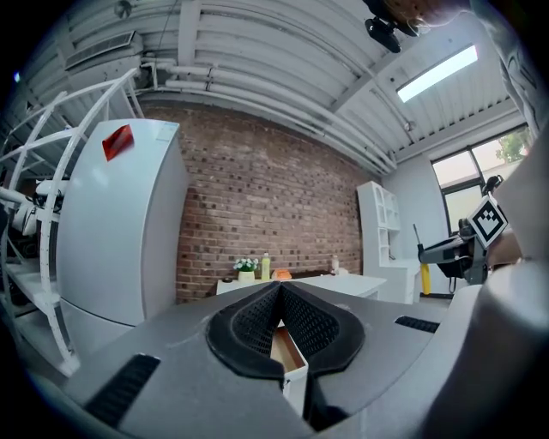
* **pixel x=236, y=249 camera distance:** 1014 mm
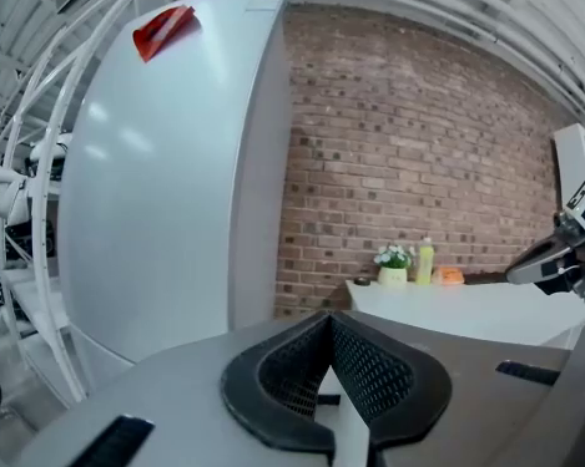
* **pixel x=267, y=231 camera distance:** 563 mm
